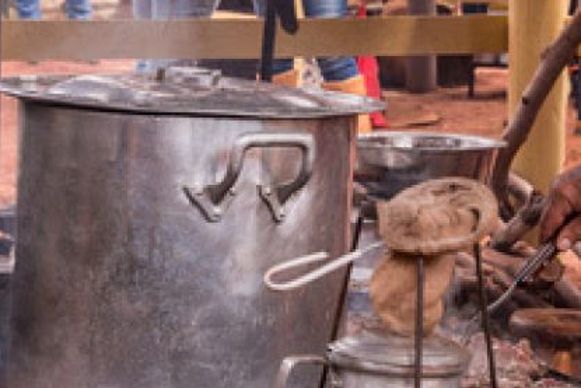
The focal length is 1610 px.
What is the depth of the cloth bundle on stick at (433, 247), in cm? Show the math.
Edges: (476, 181), (385, 328)
Physical size ≈ 19.7 cm
Apparent size = √((476 - 385)² + (328 - 181)²) = 173 px
Distance from the camera = focal length · physical size / apparent size = 1610 · 19.7 / 173 = 183.3 cm
